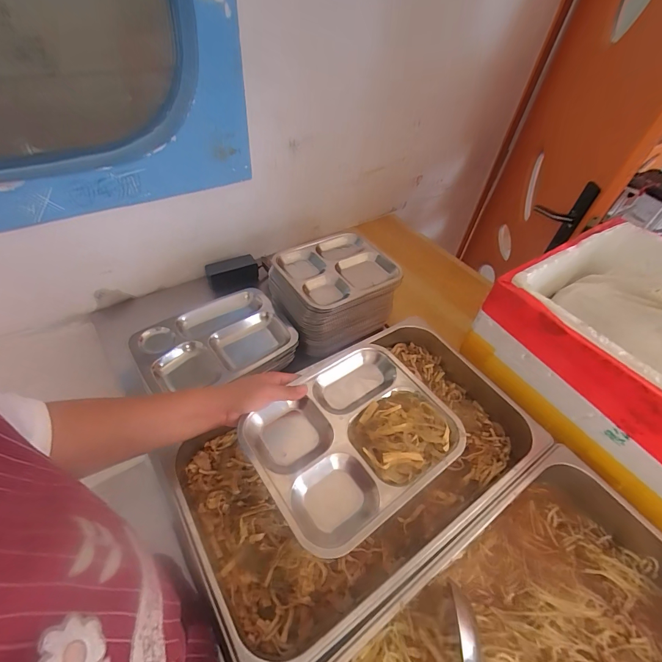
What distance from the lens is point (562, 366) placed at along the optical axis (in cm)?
54.4

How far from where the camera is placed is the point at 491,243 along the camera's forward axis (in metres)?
1.463

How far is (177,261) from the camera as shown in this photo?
887 mm

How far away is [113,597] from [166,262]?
806mm

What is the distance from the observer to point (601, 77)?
927 mm

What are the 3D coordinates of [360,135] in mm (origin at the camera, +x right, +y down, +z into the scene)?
(70, -474, 853)

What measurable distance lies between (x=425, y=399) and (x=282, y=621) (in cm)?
32.4

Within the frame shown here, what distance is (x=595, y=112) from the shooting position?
1.005 metres

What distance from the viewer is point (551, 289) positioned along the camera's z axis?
723 millimetres

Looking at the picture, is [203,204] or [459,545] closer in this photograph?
[459,545]

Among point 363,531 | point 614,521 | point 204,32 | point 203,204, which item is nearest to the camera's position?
point 363,531

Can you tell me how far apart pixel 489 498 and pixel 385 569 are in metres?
0.172

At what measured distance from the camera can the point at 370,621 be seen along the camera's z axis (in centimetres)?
39.2

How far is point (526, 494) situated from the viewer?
1.854ft

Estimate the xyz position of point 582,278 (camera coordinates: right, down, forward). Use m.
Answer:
(0.546, -0.115, 0.762)

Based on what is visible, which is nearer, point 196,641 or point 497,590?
point 196,641

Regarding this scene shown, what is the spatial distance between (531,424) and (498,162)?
4.272ft

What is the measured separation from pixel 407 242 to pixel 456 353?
564 millimetres

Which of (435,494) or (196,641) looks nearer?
(196,641)

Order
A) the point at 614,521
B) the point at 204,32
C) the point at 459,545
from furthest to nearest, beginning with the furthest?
1. the point at 204,32
2. the point at 614,521
3. the point at 459,545

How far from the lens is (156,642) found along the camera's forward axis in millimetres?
218

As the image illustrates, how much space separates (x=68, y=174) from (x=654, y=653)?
1138 mm

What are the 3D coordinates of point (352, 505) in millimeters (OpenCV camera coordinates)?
(24, 199, 402)
